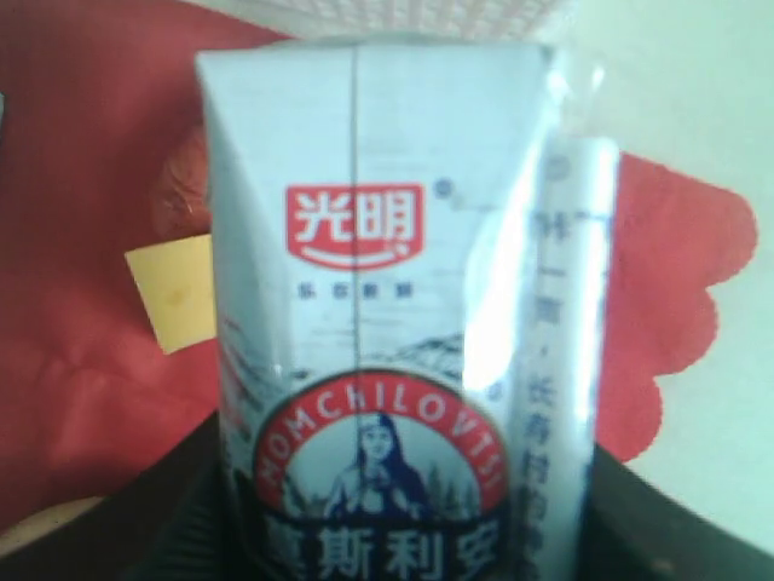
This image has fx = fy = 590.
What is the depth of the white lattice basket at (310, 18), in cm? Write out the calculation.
Physical size ≈ 11.5 cm
Opposite edges: (247, 20), (567, 20)
Apparent size = 567 - 247 = 320 px
Depth = focal length * physical size / apparent size = 590 * 11.5 / 320 = 21.2 cm
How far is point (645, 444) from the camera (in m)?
0.218
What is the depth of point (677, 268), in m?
0.208
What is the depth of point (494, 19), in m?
0.178
